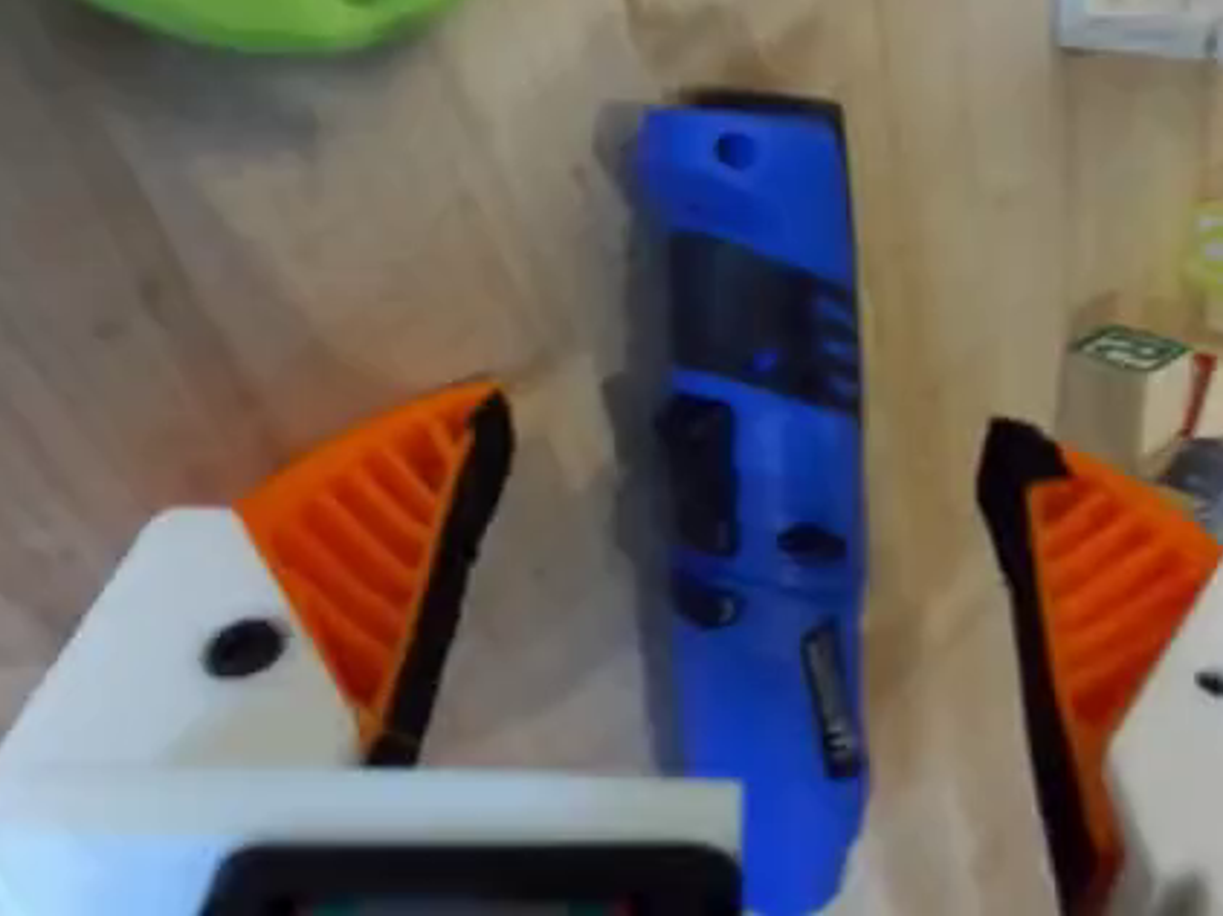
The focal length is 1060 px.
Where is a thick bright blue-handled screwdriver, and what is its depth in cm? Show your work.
Location: (752, 465)
Edge pixels: (659, 510), (862, 500)
Size in the image = sqrt((862 - 659)^2 + (510 - 500)^2) = 203 px
Real size: about 4.2 cm
Depth = focal length * real size / size in the image = 1060 * 4.2 / 203 = 21.9 cm
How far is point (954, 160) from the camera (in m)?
0.28
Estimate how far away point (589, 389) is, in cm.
21.8
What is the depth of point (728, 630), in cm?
21.7
